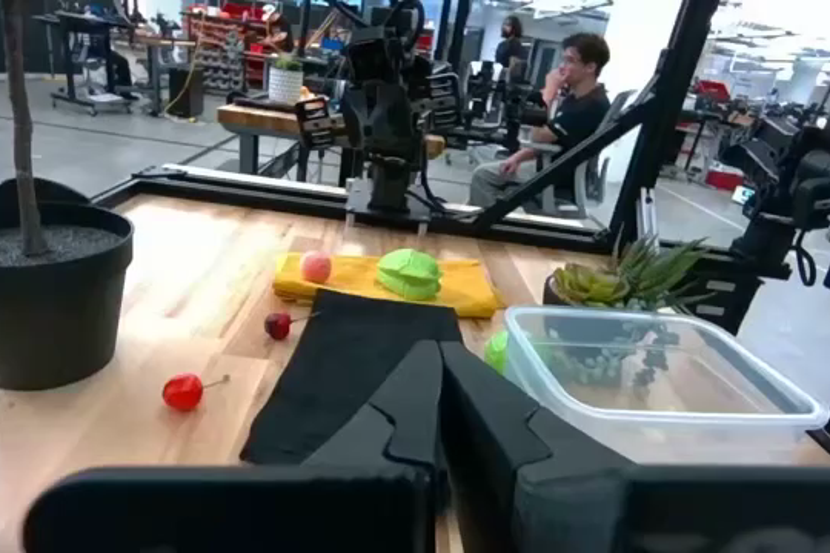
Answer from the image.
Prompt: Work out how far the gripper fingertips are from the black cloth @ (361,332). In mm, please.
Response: approx. 337 mm

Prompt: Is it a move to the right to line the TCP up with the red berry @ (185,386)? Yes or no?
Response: no

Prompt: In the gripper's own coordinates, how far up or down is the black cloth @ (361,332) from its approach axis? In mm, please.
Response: down by 138 mm

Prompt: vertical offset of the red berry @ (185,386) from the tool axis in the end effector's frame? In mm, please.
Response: down by 120 mm

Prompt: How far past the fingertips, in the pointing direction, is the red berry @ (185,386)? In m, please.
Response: approx. 0.185 m

